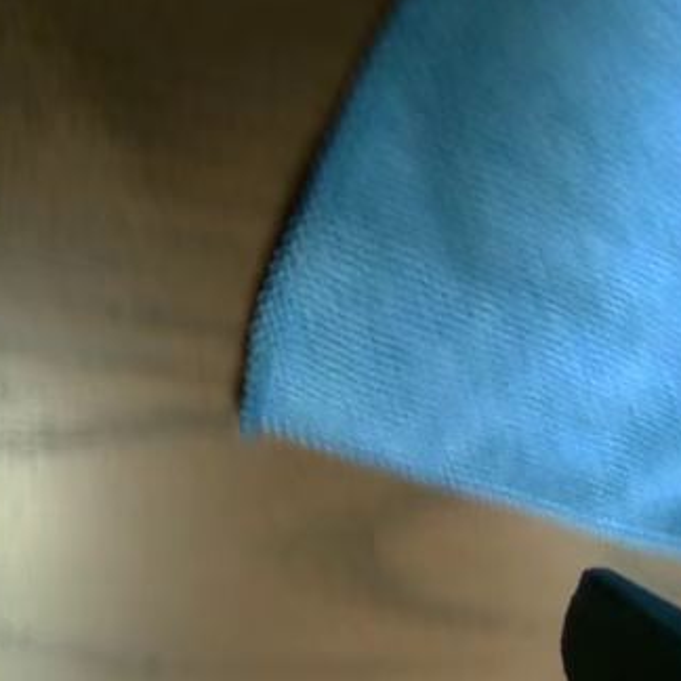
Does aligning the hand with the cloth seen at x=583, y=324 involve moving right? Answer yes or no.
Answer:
Yes.
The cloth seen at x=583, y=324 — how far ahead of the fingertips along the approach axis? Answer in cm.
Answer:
7.5 centimetres.
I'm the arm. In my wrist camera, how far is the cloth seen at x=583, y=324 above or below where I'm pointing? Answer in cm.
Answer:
1.0 centimetres up.
